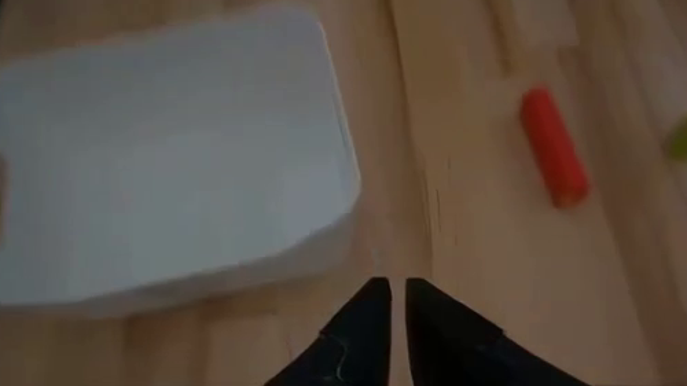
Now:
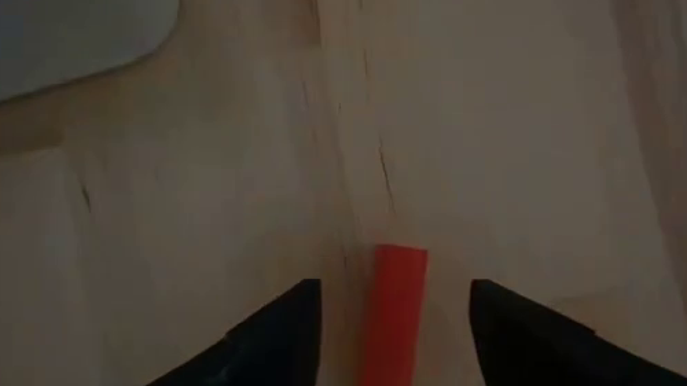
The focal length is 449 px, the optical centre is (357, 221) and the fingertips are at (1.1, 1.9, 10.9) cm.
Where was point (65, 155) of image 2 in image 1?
[278, 320]
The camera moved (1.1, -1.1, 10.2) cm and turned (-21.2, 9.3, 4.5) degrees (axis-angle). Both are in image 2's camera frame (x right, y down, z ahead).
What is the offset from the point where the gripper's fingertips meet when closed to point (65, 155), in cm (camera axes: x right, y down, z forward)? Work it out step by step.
Match in image 1: (278, 320)
Lens distortion: small
Without the rotation = (278, 320) rotated by (21.2, -9.3, -4.5) degrees = (203, 161)
Shift in x = 203 - 65 = 138 px
Pixels from centre = 203 - 357 = -154 px
Depth = (focal length · move right - pixels from centre · move ahead) / shift = (449 · 1.1 - (-154) · 10.2) / 138 = (493.9 - (-1570.8)) / 138 = 2064.7 / 138 = 15.0 cm
Right of the camera = (x - centre x) · depth / focal length = (65 - 357) · 15.0 / 449 = -9.8 cm
Down from the camera = (y - centre y) · depth / focal length = (155 - 221) · 15.0 / 449 = -2.2 cm
From the fingertips = (right, down, depth) - fingertips = (-9.8, -2.2, 15.0) - (1.1, 1.9, 10.9) = (-10.9, -4.1, 4.1) cm
Would closing now pinch that exact spot? no
